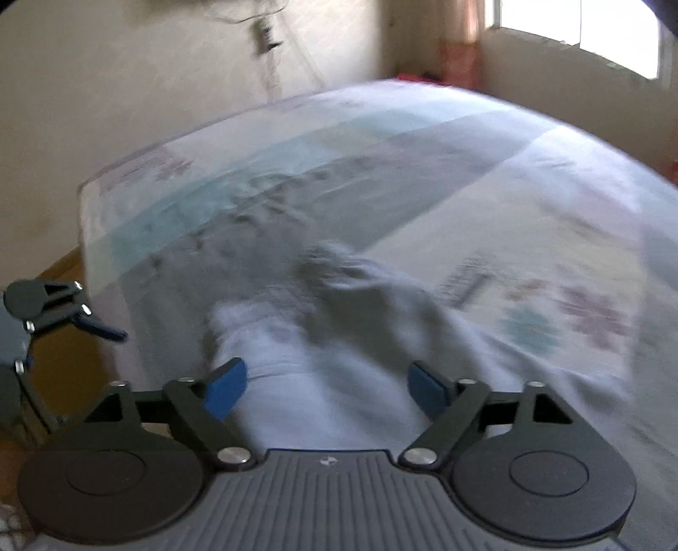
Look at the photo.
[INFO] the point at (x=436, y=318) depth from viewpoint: 0.250 meters.
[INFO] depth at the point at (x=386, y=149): 0.588 meters.
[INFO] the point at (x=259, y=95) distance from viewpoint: 1.470 meters.
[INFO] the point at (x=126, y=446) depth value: 0.052 meters.
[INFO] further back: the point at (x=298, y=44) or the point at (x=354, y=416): The point at (x=298, y=44).
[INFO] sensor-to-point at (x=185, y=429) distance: 0.066 meters.
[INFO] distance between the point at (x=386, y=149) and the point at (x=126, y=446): 0.645 meters.
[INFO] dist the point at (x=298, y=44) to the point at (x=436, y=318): 1.914 meters.
